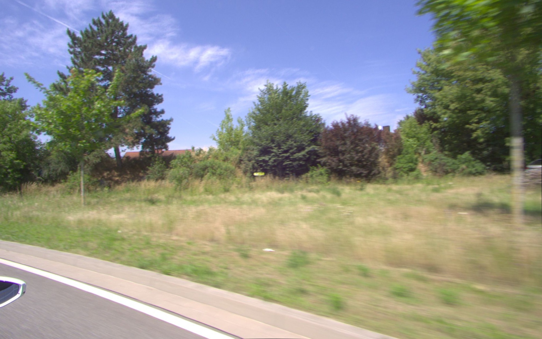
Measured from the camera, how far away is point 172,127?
74.5ft

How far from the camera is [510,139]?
18281 millimetres

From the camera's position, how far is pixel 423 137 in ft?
80.4

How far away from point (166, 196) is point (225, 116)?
438 inches

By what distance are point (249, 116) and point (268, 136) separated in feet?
14.9

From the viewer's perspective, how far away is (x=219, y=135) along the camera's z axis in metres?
24.6

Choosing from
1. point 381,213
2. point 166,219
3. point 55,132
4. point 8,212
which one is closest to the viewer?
point 381,213

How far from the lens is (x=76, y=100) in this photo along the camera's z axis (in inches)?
437

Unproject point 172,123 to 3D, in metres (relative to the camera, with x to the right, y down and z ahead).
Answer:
(-8.03, -3.99, 22.47)

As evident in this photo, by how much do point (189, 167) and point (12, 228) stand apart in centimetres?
1397

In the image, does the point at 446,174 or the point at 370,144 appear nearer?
the point at 370,144

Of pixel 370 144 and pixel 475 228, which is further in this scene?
pixel 370 144

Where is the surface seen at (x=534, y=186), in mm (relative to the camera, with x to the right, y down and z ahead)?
(8987, 404, 9460)

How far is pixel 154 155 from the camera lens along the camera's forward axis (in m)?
22.0

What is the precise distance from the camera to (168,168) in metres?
23.3

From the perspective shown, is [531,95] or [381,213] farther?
[531,95]

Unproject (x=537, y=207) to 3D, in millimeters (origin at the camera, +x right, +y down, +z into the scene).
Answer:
(7209, 853, 7506)

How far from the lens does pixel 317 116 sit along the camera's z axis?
2290cm

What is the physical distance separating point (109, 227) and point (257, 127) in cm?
1818

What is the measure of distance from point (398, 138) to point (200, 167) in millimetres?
15768

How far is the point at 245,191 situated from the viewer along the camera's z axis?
1583cm

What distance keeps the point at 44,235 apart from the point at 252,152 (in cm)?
1614

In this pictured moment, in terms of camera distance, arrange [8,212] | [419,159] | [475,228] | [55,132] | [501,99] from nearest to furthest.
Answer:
[475,228], [8,212], [55,132], [501,99], [419,159]
